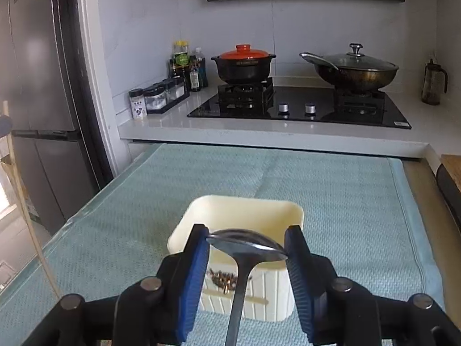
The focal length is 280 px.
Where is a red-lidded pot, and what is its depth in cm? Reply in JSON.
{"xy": [243, 64], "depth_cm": 94.8}
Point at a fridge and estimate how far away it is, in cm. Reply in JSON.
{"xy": [31, 64], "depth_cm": 86.0}
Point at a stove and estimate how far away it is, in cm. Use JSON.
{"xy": [299, 109], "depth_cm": 93.3}
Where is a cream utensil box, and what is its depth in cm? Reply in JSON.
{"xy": [245, 212], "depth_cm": 40.1}
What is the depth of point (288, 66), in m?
1.23
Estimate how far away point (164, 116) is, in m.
0.98
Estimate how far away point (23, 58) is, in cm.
86.4
